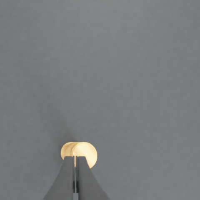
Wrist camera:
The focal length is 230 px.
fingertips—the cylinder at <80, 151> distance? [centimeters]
From the end effector fingertips to the cylinder at <80, 151> it is 5 cm.
